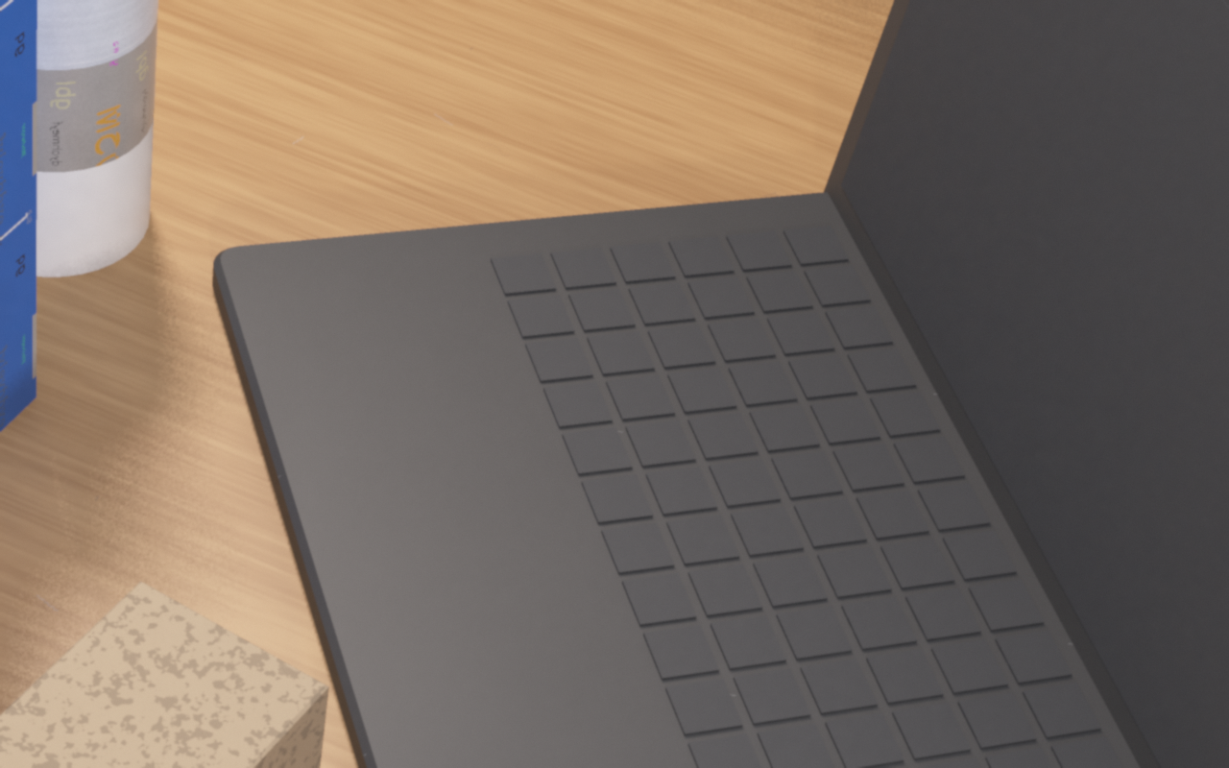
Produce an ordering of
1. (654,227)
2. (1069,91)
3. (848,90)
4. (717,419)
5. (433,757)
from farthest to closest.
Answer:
(848,90) > (654,227) > (717,419) > (1069,91) > (433,757)

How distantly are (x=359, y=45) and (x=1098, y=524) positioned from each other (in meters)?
0.32

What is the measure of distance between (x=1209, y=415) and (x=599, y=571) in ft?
0.55

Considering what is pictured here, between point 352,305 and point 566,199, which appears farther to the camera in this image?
point 566,199

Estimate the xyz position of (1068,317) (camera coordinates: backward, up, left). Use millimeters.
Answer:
(-765, 18, -123)

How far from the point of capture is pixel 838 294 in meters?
0.86

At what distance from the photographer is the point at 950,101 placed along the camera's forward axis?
0.82 metres

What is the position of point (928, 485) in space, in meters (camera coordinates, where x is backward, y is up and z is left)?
(-0.806, -0.029, -0.090)

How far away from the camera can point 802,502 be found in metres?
0.79

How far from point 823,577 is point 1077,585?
0.07 m

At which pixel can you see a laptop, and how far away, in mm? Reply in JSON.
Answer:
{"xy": [794, 435], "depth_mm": 812}

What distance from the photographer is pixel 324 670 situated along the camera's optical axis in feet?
2.43

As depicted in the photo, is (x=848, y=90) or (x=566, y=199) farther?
(x=848, y=90)

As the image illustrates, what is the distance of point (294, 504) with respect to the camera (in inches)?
30.17

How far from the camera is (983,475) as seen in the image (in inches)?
31.93

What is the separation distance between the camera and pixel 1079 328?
2.493 feet

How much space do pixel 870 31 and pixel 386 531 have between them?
12.41 inches

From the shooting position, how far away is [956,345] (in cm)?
82.2
